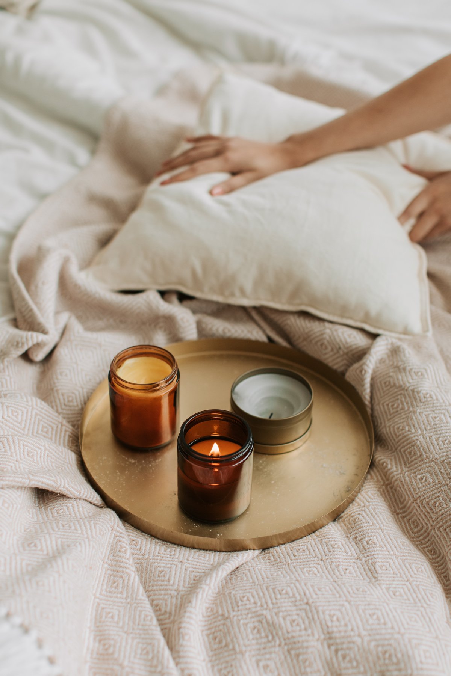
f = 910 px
Please report the distance between the lens and the yellow wax candle at (143,370). In centimeters, please. Format: JSON
Answer:
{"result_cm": 94.9}
Distance of the tin candle rim at (272,420) relative to the gold round tray at (274,476) (centimeters)? Format: JSON
Answer:
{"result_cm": 5.6}
What's the depth of point (119,451) in this frame (centimeters)? Format: JSON
Answer:
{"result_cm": 92.3}
If I drew a straight line from the yellow wax candle at (143,370) to the amber glass candle jar at (215,466), how long would it be (centimeters)? Format: JSON
Answer:
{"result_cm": 17.7}
Of the amber glass candle jar at (215,466) and point (324,439), which has the smaller depth? Format: JSON
Answer:
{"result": "amber glass candle jar at (215,466)"}
What distance separates point (324,439) from point (119,451) (centimeters)? Format: JSON
Answer:
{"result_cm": 21.2}
Tell me the distance from the camera to the gold round tray at (274,476). In centimeters, please. Format: JSON
Answer:
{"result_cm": 90.0}
